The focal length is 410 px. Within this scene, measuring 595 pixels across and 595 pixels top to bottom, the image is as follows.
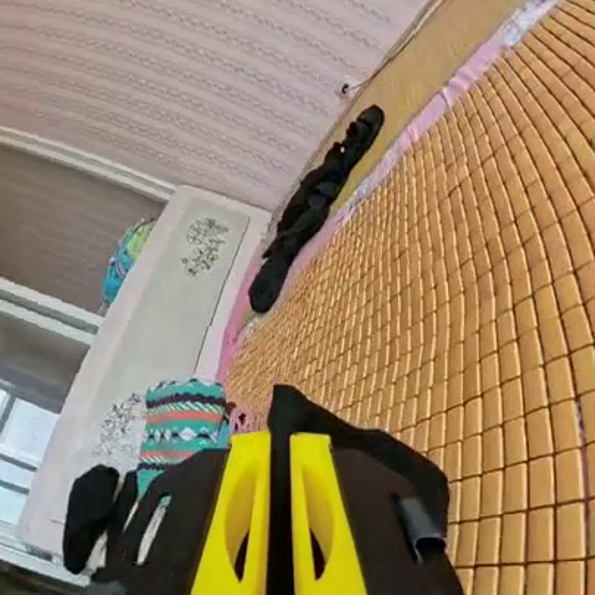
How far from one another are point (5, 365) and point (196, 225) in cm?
100.9

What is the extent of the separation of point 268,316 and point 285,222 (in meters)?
0.325

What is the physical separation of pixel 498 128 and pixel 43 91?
1.985 metres

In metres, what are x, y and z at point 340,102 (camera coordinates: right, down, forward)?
(0.170, -0.792, 1.621)

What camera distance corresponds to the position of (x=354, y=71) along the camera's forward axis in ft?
4.974

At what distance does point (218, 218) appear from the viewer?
191.0 centimetres

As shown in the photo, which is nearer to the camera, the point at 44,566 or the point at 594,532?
the point at 594,532

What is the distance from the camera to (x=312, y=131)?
1.735 meters

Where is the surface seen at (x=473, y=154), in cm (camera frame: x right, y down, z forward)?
(23.1, -20.2, 53.0)

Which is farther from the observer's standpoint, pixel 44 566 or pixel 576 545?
pixel 44 566

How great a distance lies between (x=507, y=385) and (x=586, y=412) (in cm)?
7.7

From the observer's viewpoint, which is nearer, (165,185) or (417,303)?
(417,303)

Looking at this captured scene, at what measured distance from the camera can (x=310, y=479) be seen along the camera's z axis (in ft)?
0.299

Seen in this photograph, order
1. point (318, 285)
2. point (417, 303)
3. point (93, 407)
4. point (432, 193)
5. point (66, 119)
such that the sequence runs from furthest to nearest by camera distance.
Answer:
point (66, 119) > point (93, 407) > point (318, 285) > point (432, 193) > point (417, 303)

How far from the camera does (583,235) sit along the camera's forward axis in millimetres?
301

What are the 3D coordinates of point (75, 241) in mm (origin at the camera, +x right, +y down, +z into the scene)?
(-1180, -363, 2088)

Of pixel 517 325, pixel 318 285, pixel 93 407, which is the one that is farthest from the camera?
pixel 93 407

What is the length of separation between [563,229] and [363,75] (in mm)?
1430

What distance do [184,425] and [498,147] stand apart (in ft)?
2.375

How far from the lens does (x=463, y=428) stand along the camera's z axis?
0.320 m

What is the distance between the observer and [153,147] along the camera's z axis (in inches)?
73.73

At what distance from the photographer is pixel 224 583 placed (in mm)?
60

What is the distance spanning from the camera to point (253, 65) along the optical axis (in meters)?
1.561
